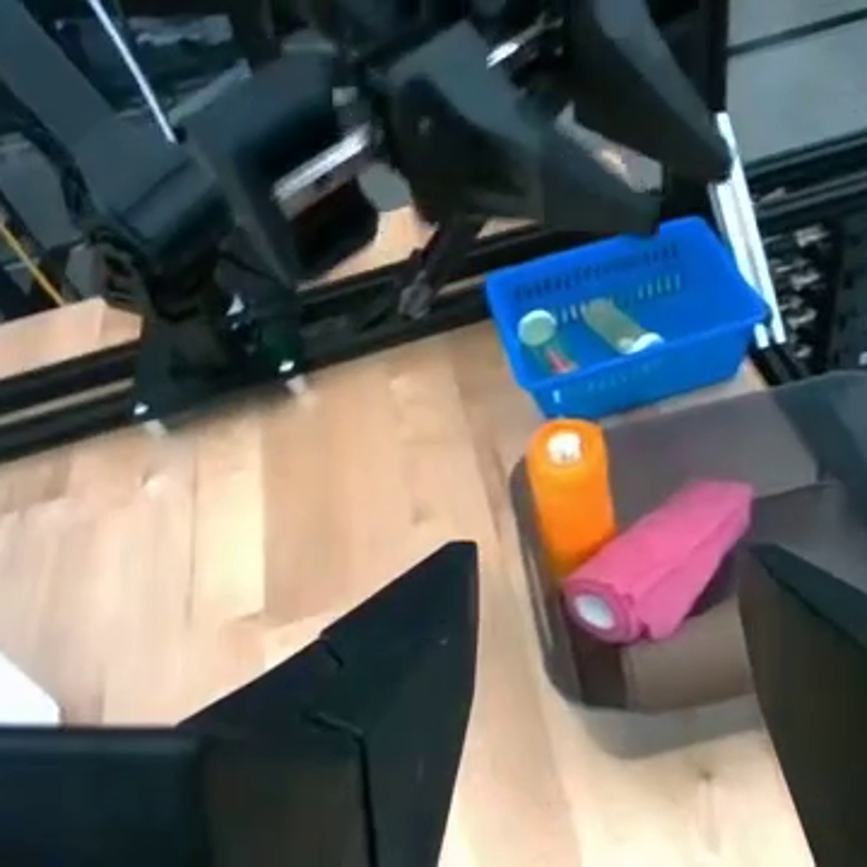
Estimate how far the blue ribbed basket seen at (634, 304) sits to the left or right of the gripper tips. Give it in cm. Just about 5.5 centimeters right.
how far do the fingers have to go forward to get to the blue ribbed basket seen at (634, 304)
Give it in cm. Approximately 40.9 centimeters.
